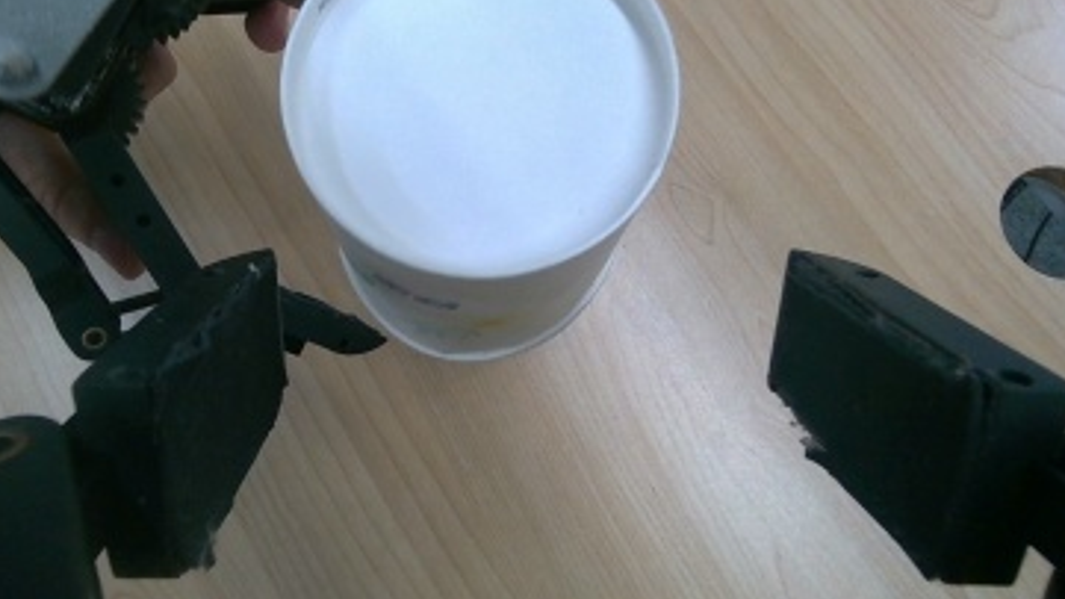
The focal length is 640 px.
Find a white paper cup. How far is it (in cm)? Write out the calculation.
Position in the image: (482, 72)
Edge pixels: (320, 201), (670, 36)
Size in pixels = sqrt((670 - 320)^2 + (201 - 36)^2) = 387 px
True size: about 6.3 cm
Distance from the camera = focal length * true size / size in pixels = 640 * 6.3 / 387 = 10.4 cm
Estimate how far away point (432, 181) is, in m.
0.103
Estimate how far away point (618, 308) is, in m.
0.271
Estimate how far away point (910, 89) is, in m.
0.284
